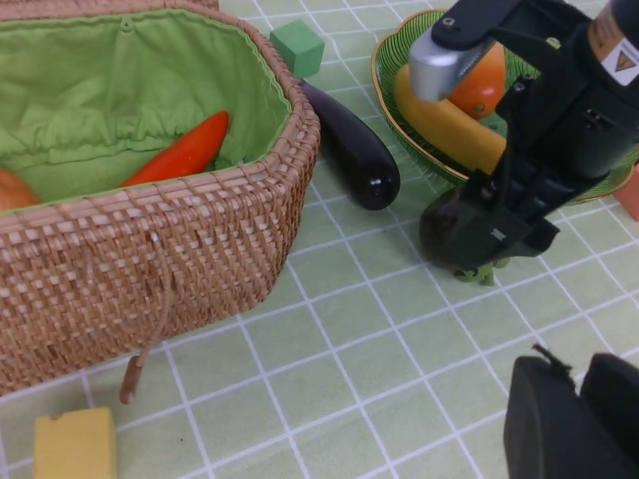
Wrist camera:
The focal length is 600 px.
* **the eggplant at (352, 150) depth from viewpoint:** 46.4 cm
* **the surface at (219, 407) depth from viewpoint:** 35.6 cm
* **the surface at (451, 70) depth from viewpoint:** 30.3 cm
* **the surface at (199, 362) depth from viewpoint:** 37.1 cm
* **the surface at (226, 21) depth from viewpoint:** 37.7 cm
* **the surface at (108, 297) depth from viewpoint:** 31.1 cm
